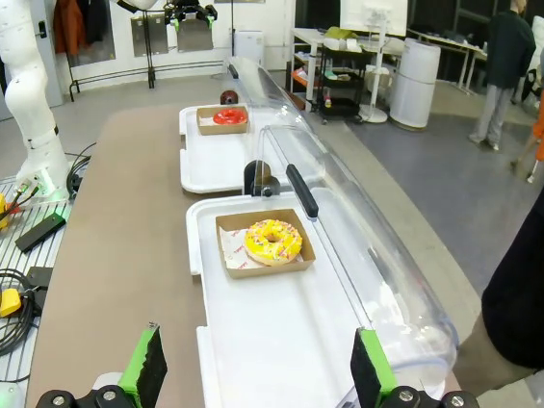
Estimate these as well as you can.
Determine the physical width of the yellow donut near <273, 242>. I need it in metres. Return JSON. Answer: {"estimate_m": 0.091}
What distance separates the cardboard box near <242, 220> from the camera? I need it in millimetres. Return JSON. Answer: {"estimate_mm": 616}
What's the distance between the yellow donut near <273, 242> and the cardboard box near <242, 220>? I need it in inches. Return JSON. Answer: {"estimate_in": 3.1}
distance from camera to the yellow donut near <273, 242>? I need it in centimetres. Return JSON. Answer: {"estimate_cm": 56.9}
